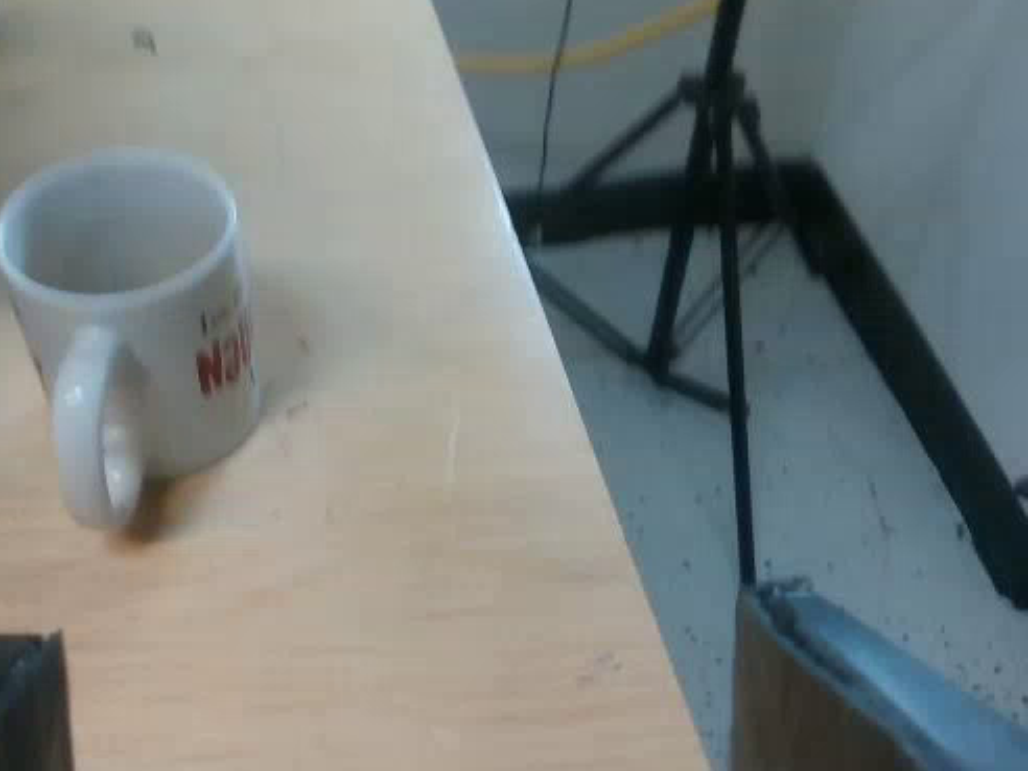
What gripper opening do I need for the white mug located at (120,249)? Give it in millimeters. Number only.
75
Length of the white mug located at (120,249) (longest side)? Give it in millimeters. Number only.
121
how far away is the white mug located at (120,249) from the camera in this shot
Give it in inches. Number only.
19.0
